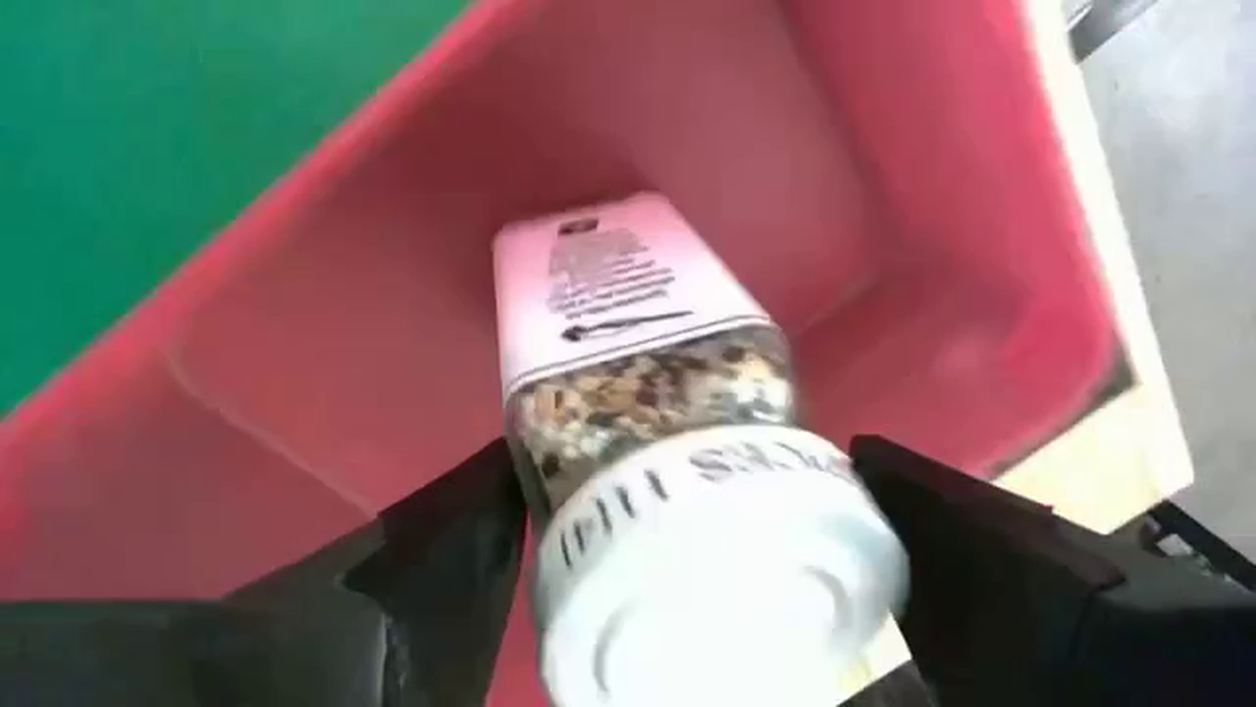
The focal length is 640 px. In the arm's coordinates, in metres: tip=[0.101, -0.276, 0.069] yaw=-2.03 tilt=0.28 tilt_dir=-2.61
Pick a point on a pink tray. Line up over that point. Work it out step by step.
Pink tray: pixel (923, 217)
Spot straight below the gripper: (696, 465)
Offset right in the image ≈ 0.075 m
Offset up in the image ≈ 0.024 m
Image right, in the arm's axes = (cos(yaw), sin(yaw)) = (cos(-2.03), sin(-2.03)) = (-0.443, -0.896)
Image up, in the arm's axes = (-sin(yaw), cos(yaw)) = (0.896, -0.443)
Move = offset right × image right + offset up × image up = 0.075 × (-0.443, -0.896) + 0.024 × (0.896, -0.443) = (-0.012, -0.078) m
Goal = tip + move = (0.101, -0.276) + (-0.012, -0.078) = (0.089, -0.354) m
Length of the move = √((-0.012)² + (-0.078)²) = 0.079 m
Lined up before moving (within 0.02 m)? 0.079 ≥ 0.02, so no
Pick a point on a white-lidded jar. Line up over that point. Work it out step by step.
White-lidded jar: pixel (676, 489)
Spot straight below the gripper: (696, 465)
Offset right in the image ≈ -0.013 m
Offset up in the image ≈ 0.022 m, after correcting for the viewing angle (in raw pixels, the point is below the landing spot)
Image right, in the arm's axes = (cos(yaw), sin(yaw)) = (cos(-2.03), sin(-2.03)) = (-0.443, -0.896)
Image up, in the arm's axes = (-sin(yaw), cos(yaw)) = (0.896, -0.443)
Move = offset right × image right + offset up × image up = -0.013 × (-0.443, -0.896) + 0.022 × (0.896, -0.443) = (0.025, 0.002) m
Goal = tip + move = (0.101, -0.276) + (0.025, 0.002) = (0.126, -0.274) m
Length of the move = √(0.025² + 0.002²) = 0.025 m
Lined up before moving (within 0.02 m)? 0.025 ≥ 0.02, so no
